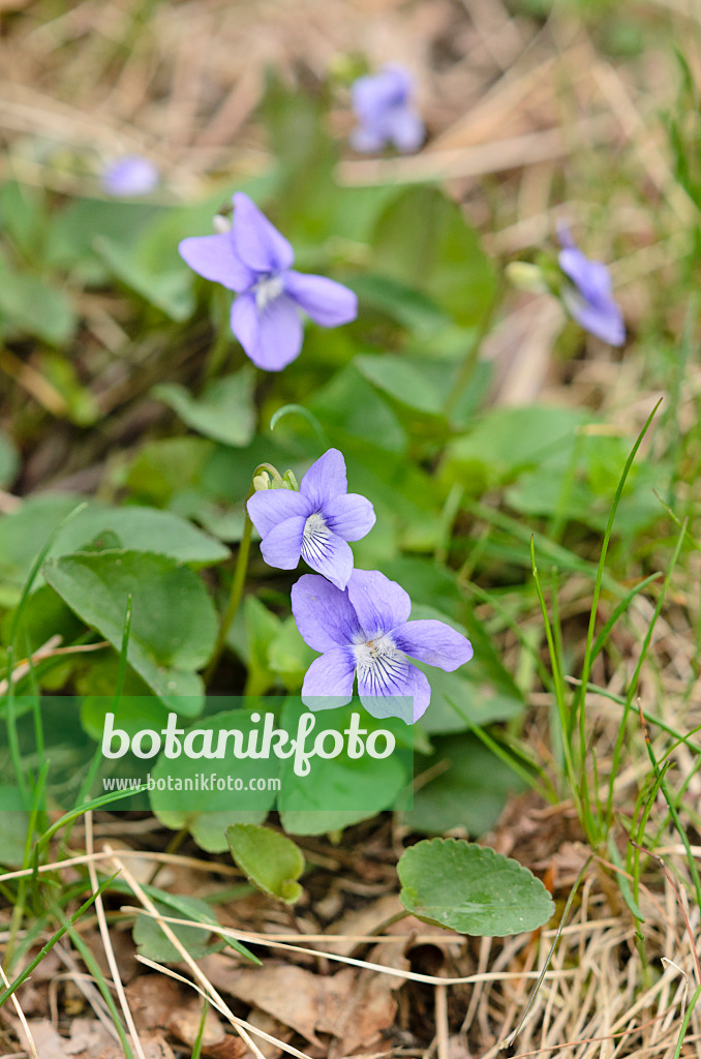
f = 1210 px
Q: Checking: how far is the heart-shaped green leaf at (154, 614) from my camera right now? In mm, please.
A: 181
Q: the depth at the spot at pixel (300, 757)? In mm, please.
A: 176
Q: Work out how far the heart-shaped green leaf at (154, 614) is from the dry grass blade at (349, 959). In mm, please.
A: 57
